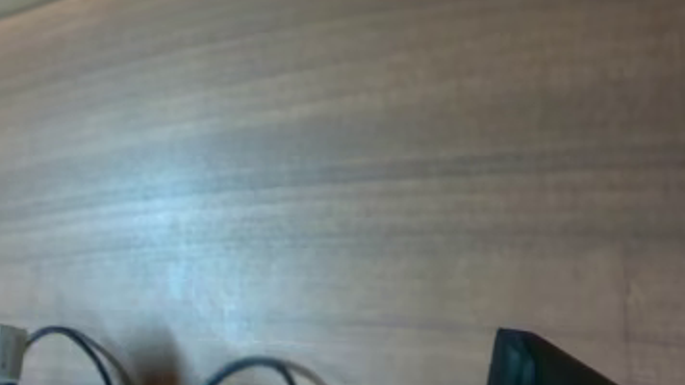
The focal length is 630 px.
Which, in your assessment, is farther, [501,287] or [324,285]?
[324,285]

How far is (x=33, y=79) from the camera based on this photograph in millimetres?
612

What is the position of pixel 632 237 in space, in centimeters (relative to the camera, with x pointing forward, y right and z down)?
(39.3, 16.5, 2.4)

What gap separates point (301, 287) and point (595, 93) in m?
0.235

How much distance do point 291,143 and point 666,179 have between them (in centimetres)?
24.6

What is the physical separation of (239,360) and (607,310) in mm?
248

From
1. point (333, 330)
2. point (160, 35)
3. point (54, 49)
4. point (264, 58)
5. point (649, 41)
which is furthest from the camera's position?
point (54, 49)

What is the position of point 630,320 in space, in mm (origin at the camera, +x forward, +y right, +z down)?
(387, 159, 70)

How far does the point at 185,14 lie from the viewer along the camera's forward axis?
21.59 inches

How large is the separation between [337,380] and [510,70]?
24.0cm

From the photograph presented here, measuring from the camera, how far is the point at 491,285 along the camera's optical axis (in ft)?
1.367

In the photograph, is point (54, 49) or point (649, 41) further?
point (54, 49)

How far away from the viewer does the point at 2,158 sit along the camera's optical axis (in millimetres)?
610

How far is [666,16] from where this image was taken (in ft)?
1.323

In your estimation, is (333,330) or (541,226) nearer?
(541,226)

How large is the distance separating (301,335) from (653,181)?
24.5 centimetres

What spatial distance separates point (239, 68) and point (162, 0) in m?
0.123

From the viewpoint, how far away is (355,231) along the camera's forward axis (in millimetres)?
455

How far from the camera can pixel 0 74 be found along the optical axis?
25.02 inches

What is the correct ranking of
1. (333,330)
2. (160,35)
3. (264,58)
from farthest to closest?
(160,35), (264,58), (333,330)

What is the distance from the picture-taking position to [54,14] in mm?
619

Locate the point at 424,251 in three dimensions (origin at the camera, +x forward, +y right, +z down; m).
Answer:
(0.435, 0.052, 0.038)

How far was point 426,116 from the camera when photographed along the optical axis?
450 mm
